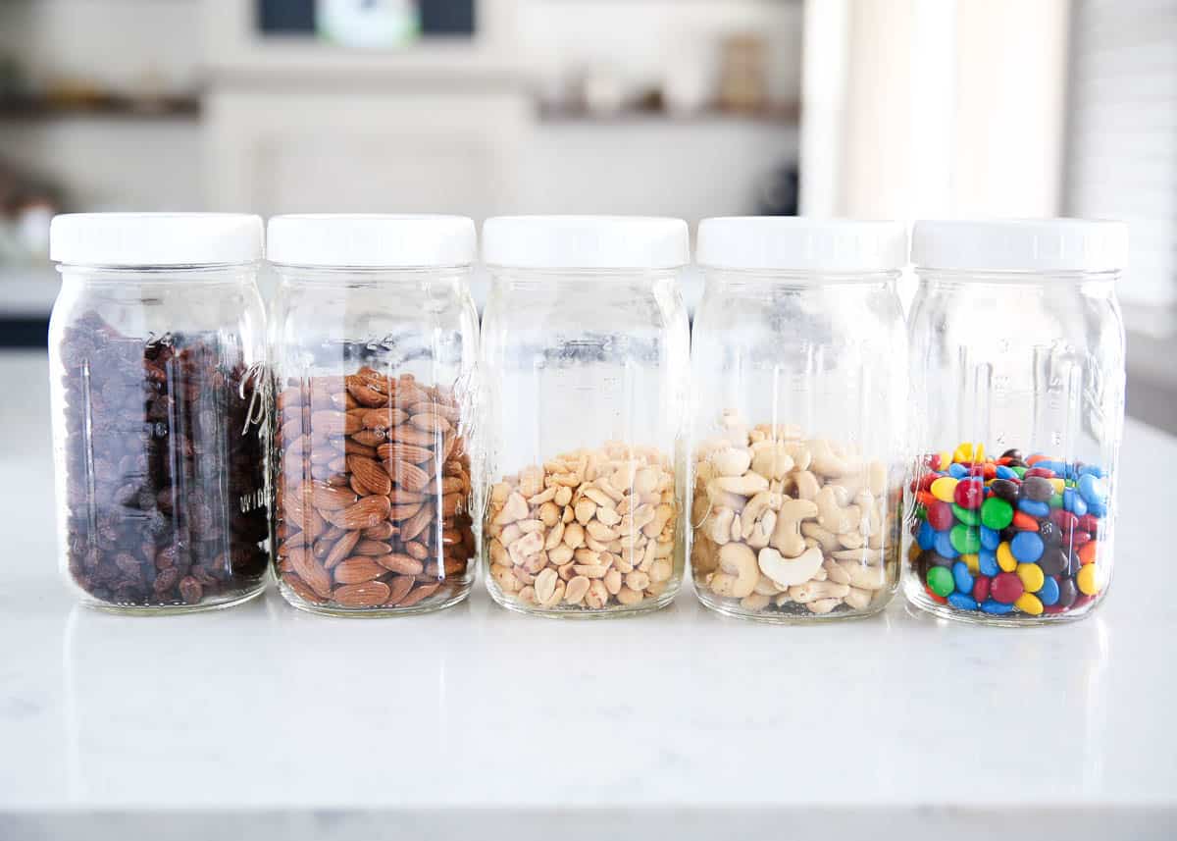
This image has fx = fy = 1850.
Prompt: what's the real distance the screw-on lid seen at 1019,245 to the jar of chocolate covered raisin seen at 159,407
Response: 376 mm

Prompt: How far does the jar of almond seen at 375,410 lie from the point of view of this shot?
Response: 801 mm

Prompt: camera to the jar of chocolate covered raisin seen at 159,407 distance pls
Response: 803 mm

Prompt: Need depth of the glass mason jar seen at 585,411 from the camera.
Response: 820 mm

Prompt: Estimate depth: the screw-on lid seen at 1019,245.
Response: 787 mm

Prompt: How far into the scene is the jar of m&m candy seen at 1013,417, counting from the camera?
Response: 828 mm

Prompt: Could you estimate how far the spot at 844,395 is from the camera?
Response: 817 mm

